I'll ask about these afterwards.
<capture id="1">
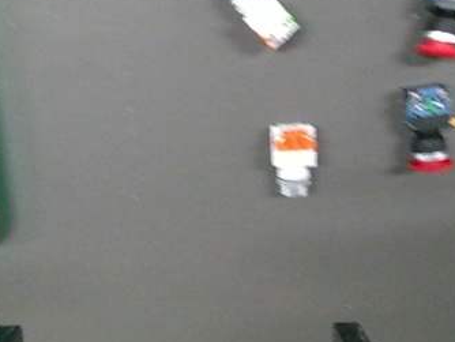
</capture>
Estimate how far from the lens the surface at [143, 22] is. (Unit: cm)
47.3
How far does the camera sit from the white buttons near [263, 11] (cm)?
43.4
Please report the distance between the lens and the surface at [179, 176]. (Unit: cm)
51.2
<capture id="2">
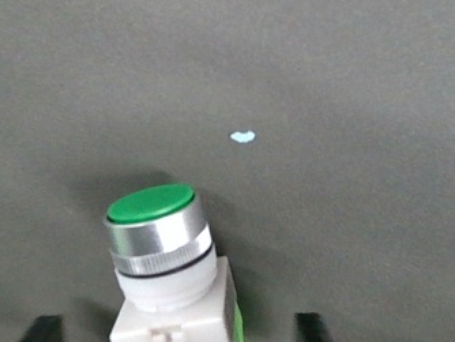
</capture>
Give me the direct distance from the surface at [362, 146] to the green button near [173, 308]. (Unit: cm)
7.1
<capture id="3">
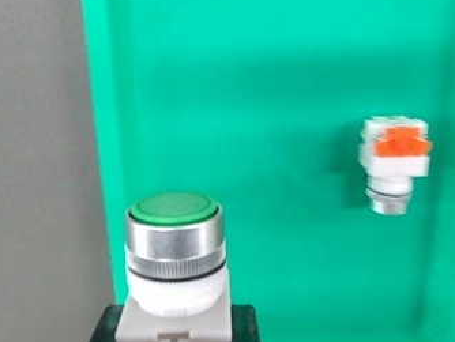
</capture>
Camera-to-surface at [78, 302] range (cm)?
41.3
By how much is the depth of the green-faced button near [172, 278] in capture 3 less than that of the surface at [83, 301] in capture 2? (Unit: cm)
3.4
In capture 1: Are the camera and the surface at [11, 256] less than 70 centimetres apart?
yes
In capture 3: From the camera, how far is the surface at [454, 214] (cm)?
37.7
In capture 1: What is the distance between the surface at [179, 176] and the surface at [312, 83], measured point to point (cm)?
15.4
